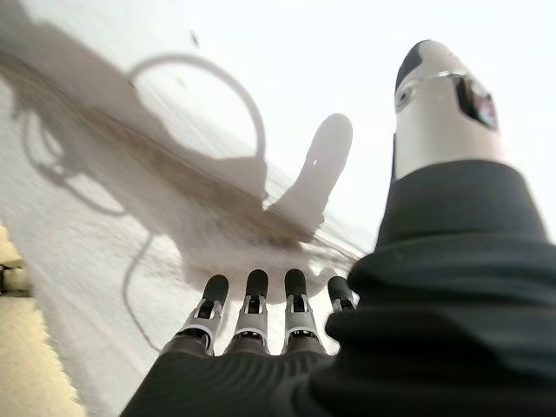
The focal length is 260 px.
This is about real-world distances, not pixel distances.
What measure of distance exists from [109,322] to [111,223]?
89mm

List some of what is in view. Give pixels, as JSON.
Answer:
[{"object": "white cloth", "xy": [130, 217]}]

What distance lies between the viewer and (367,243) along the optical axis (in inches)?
7.03

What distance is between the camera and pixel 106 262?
235 mm

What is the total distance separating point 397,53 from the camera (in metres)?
0.181

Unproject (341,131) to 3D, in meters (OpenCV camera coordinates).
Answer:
(0.042, -0.051, 0.169)

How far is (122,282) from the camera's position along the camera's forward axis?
0.233m

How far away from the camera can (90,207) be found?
0.763ft

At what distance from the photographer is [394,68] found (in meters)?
0.181

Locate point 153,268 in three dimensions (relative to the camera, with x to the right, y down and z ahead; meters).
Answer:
(-0.102, 0.047, 0.227)

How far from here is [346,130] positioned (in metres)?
0.170

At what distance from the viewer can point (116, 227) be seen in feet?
0.758
